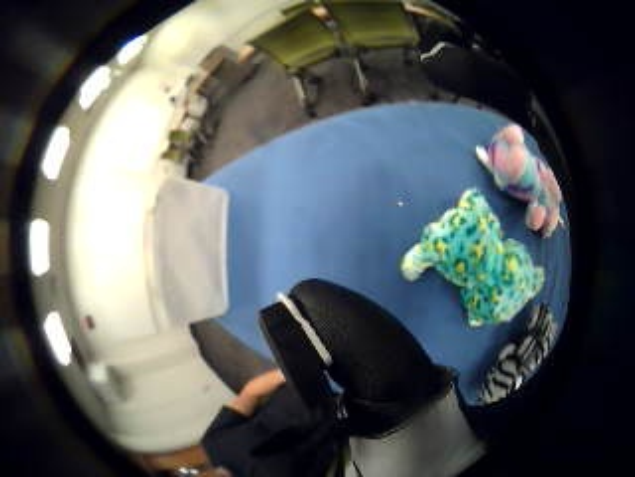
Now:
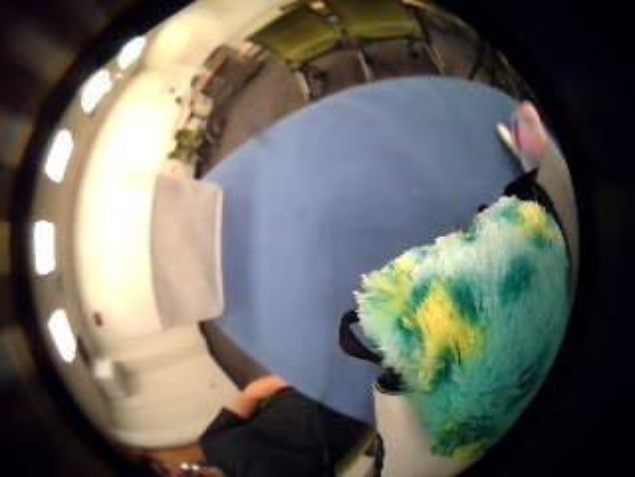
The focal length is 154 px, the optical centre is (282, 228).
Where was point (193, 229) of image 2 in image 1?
[200, 231]
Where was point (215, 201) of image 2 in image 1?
[221, 204]
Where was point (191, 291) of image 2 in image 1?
[197, 289]
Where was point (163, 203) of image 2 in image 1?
[171, 206]
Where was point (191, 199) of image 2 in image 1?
[198, 201]
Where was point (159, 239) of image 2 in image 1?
[168, 240]
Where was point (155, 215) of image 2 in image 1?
[164, 217]
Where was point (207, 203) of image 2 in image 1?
[212, 206]
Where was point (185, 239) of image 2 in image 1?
[192, 240]
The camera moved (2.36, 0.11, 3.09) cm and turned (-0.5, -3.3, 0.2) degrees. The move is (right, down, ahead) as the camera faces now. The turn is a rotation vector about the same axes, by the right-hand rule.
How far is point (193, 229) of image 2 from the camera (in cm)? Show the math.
Match in image 1: (200, 231)
Lens distortion: too large to triangulate
Depth ≈ 30.2 cm
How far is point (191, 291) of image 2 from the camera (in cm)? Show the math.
Match in image 1: (197, 289)
Lens distortion: too large to triangulate
Depth ≈ 28.9 cm
